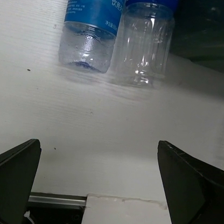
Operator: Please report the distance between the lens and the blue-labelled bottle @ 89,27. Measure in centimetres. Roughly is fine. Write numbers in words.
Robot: twenty-two centimetres
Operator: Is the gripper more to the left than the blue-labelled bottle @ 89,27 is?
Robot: no
